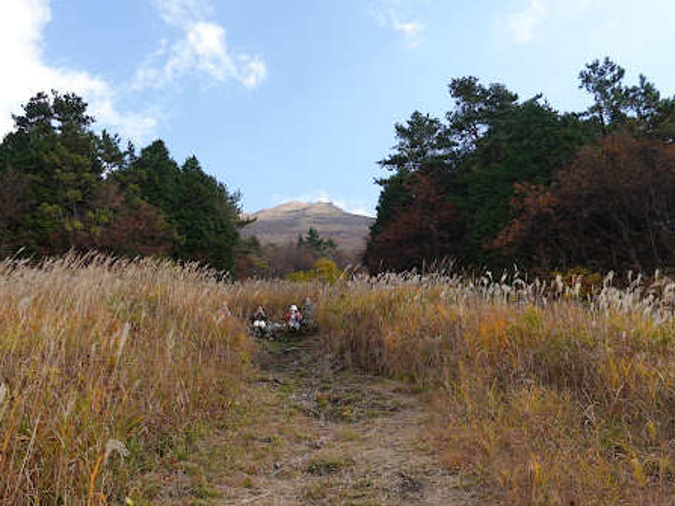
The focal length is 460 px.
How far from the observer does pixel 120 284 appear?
5903 mm

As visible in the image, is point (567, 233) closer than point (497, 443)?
No

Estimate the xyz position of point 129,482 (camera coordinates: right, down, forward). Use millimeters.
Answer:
(-1219, 1333, 2633)

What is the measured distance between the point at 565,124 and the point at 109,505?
2228 centimetres

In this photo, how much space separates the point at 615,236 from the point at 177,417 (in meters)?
16.0

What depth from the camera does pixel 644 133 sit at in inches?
673

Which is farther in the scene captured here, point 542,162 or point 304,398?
point 542,162

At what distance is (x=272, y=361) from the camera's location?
7.04m

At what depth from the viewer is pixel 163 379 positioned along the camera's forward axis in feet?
12.1

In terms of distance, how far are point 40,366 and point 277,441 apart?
1913 mm

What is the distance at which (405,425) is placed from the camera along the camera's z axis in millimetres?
4191

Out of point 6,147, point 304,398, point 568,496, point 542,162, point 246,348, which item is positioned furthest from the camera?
point 6,147

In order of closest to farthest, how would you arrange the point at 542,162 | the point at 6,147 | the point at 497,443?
the point at 497,443
the point at 542,162
the point at 6,147

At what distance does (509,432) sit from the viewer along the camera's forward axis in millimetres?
3349

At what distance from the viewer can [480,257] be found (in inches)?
809

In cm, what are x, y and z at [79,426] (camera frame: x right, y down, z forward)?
(-147, 98, 252)

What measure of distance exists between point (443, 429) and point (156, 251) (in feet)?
71.6

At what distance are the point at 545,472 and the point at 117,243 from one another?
2156 cm

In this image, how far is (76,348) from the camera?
3.37 metres

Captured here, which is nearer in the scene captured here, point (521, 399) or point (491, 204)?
point (521, 399)

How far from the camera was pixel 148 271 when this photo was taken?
7317 mm

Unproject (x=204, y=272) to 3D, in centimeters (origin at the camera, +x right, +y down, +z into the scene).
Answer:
(-269, 39, 902)

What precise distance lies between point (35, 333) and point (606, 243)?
17.4 metres
